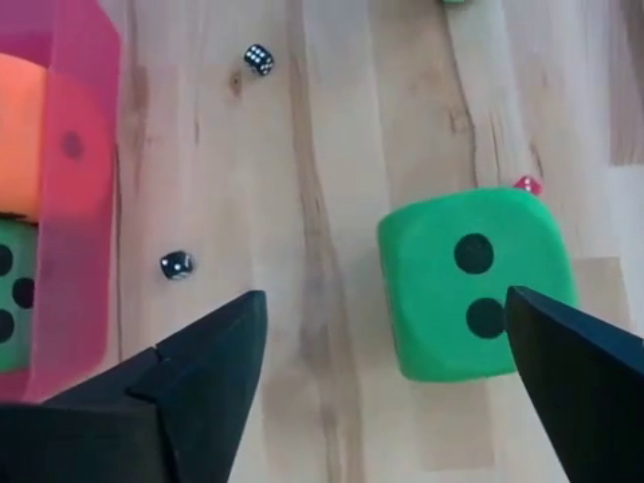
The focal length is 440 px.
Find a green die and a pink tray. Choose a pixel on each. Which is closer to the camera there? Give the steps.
Green die: pixel (471, 243), depth ≈ 18.6 cm
Pink tray: pixel (54, 32), depth ≈ 23.0 cm
Comparison: 18.6 < 23.0
Answer: green die
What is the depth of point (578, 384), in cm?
7.8
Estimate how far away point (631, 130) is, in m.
0.27
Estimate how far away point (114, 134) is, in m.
0.28
